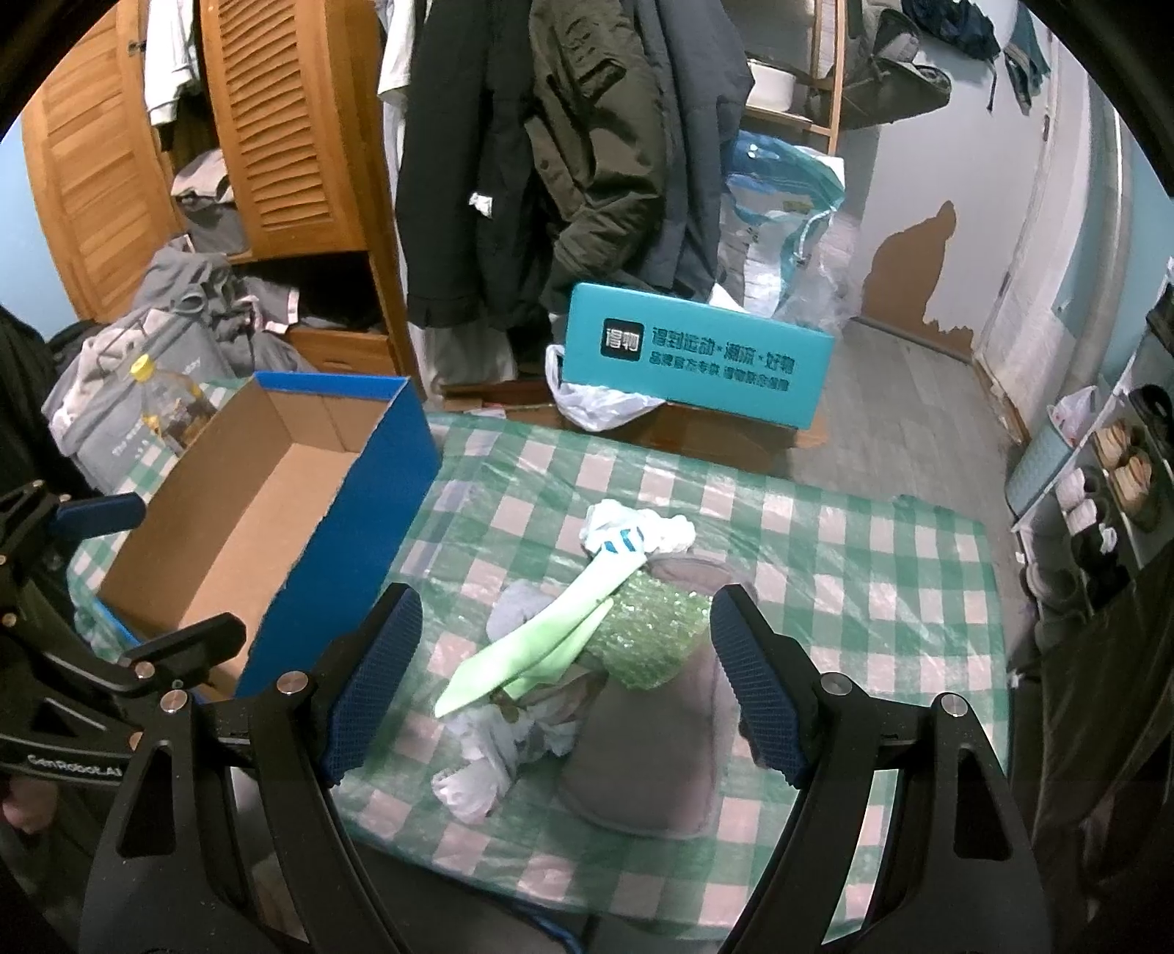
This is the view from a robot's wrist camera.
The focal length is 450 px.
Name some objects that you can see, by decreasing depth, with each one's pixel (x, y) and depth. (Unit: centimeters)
1. crumpled white plastic bag: [593, 409], 58.7 cm
2. black coat: [471, 219], 57.4 cm
3. blue cardboard box: [665, 347], 54.2 cm
4. dark green jacket: [596, 135], 44.4 cm
5. blue cardboard box: [290, 514], 41.5 cm
6. crumpled white plastic bag: [611, 525], 35.7 cm
7. green bubble wrap: [653, 626], 28.3 cm
8. crumpled white plastic bag: [494, 748], 24.6 cm

